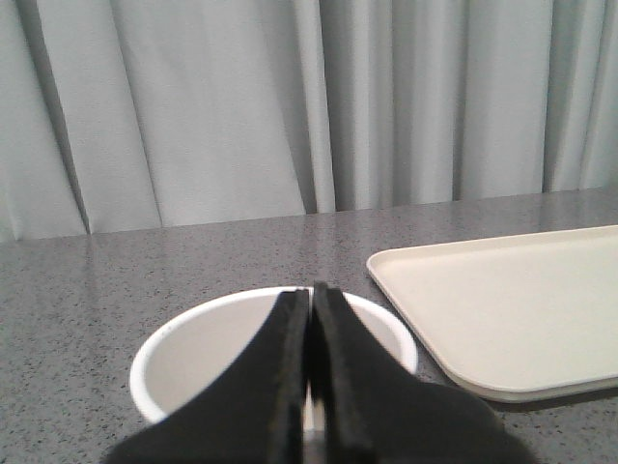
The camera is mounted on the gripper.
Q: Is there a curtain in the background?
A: Yes, a pale grey one.
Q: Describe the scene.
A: A white, round-rimmed object and a shallow cream tray sit on a speckled grey surface. Dark, blurry gripper parts reach in from the bottom, and a pale grey curtain hangs behind.
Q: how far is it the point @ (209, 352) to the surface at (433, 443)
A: ~15.4 centimetres
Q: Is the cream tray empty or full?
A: It looks empty.
